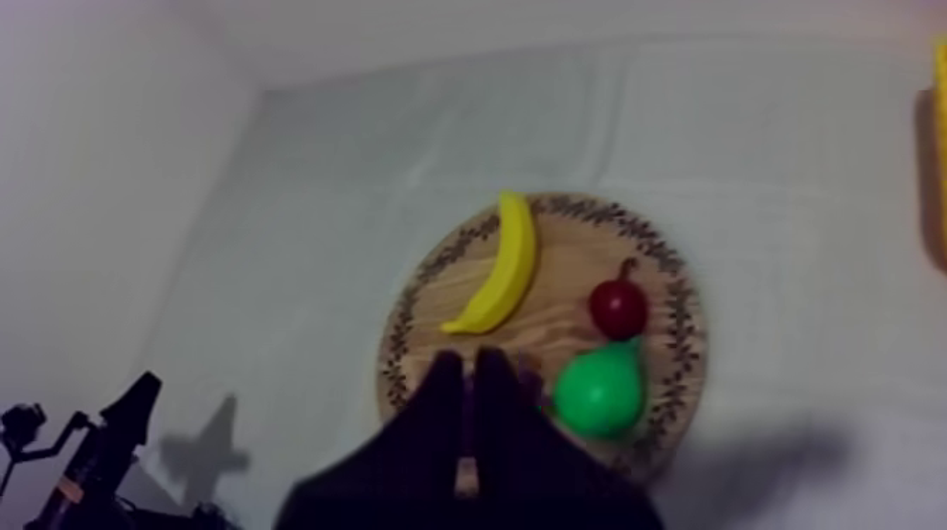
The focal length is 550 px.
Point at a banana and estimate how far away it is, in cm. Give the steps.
Location: (502, 267)
Edge pixels: (473, 333), (529, 208)
Apparent span = sqrt((529 - 473)**2 + (333 - 208)**2) = 137 px
Physical span ~ 12.5 cm
Distance = focal length * physical span / apparent span = 550 * 12.5 / 137 = 50.2 cm
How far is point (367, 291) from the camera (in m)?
0.601
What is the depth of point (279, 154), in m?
0.822
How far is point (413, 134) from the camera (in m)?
0.688
